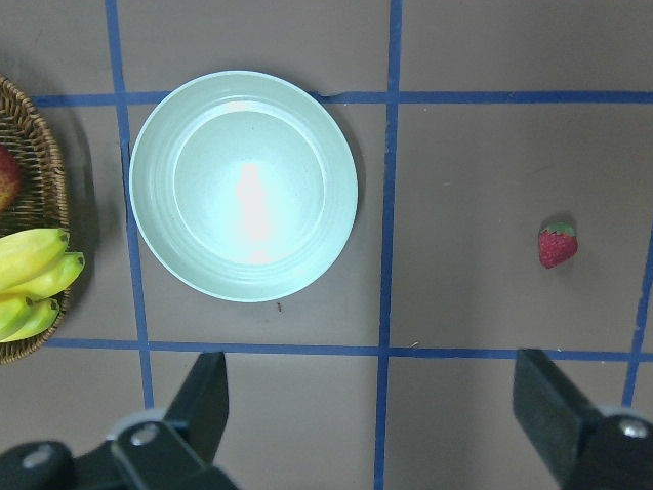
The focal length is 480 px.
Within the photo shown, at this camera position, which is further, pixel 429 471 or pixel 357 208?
pixel 429 471

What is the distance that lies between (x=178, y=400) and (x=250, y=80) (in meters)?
0.324

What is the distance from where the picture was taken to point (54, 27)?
41.1cm

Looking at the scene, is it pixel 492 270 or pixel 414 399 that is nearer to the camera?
pixel 492 270

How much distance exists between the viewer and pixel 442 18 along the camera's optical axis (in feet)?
1.278

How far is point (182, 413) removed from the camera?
0.111 meters

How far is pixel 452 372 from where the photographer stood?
0.466 metres

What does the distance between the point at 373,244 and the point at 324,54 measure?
0.170 m

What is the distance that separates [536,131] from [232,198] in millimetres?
271

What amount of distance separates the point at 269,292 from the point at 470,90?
0.247 m

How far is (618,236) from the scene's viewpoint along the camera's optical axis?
0.424 m

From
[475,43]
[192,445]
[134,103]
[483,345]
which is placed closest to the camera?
[192,445]

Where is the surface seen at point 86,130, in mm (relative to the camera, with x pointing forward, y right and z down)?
(431, -214, -102)

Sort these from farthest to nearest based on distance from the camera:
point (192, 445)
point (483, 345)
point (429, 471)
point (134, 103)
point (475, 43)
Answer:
point (429, 471), point (483, 345), point (134, 103), point (475, 43), point (192, 445)

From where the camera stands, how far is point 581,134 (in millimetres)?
404

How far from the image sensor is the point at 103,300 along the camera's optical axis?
470 mm

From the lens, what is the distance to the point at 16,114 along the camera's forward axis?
0.415 meters

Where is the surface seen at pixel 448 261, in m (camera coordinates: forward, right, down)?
(0.439, 0.112, 0.016)

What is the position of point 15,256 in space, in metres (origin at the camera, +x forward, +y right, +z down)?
(0.363, -0.233, 0.009)

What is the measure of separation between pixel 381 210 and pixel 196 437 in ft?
1.100

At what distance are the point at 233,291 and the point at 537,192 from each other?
285 mm

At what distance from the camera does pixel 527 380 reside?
0.437 ft

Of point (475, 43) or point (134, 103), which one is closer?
point (475, 43)
